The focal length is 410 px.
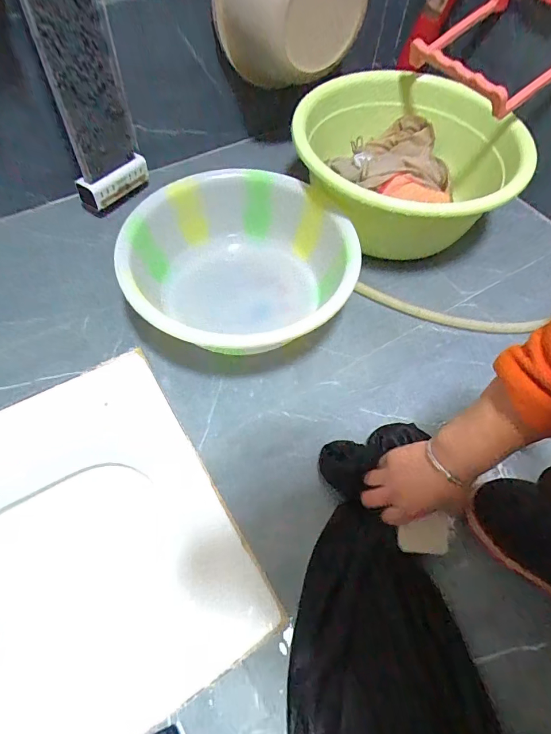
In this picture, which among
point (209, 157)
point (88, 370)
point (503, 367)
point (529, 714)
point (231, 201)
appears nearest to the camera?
point (503, 367)

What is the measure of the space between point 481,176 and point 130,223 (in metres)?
0.639

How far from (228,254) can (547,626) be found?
69.4 cm

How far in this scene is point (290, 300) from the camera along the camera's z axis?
2.400ft

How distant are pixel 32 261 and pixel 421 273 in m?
0.695

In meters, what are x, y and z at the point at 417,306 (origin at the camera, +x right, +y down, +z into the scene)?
(0.244, -0.104, 0.708)

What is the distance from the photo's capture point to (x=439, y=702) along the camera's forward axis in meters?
0.436

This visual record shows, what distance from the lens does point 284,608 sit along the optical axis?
474 mm

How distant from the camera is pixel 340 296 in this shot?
569 mm

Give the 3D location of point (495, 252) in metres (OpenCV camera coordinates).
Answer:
(0.422, -0.221, 0.789)

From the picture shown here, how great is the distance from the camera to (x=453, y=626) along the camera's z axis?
1.565 ft

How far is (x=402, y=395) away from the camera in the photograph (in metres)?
0.626

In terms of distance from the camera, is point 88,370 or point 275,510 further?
point 88,370

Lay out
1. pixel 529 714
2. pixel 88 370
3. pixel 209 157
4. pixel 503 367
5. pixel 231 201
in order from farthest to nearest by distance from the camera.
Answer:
pixel 209 157, pixel 231 201, pixel 88 370, pixel 529 714, pixel 503 367

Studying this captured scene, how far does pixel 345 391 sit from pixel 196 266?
0.338 meters

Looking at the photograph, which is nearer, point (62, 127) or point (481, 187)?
point (62, 127)

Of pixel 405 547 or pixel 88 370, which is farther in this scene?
pixel 88 370

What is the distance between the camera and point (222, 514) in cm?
52.7

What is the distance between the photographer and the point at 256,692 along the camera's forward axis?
438 millimetres

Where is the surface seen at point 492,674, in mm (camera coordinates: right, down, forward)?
(240, 339, 454)

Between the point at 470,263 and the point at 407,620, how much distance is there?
0.609 m

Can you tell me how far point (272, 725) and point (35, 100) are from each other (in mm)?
894

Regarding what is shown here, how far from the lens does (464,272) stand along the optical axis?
76.0 cm
